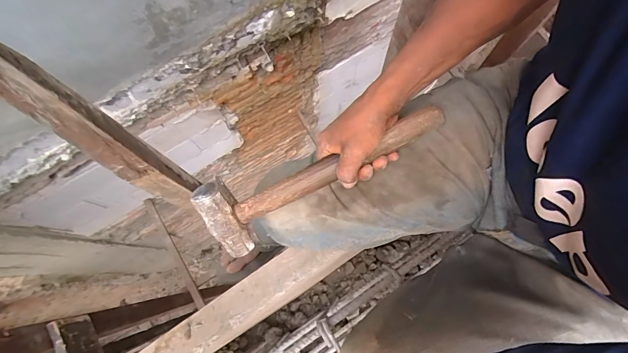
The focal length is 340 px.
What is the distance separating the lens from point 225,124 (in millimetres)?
1819

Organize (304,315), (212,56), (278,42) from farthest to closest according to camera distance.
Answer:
(278,42), (212,56), (304,315)

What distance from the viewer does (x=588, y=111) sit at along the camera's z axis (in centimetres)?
22.7

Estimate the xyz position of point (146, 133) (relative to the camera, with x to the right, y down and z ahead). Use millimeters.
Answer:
(-746, -191, 1504)

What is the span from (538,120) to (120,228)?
2366mm

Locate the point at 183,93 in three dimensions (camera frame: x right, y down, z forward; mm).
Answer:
(-528, -339, 1368)

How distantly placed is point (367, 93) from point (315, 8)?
1.12 m

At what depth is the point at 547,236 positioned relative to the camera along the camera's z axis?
32.9 centimetres

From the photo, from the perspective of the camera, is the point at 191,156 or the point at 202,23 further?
the point at 191,156

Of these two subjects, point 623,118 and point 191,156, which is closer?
point 623,118

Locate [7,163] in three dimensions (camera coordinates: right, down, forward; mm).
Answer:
(-1036, -43, 1139)

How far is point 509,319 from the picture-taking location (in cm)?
38.0

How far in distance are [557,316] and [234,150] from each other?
1998 mm

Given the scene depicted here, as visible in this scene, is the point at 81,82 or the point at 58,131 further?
the point at 81,82

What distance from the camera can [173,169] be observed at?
1.999ft

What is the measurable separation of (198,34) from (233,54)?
20.9cm

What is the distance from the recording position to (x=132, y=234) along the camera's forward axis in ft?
7.53

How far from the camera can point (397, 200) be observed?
430mm

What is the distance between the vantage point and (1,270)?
1724 millimetres

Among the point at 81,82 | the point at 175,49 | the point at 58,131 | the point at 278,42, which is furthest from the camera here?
the point at 278,42

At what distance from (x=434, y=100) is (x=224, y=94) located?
129.7cm

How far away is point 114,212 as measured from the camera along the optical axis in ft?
6.28

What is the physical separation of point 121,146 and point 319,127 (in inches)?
85.28
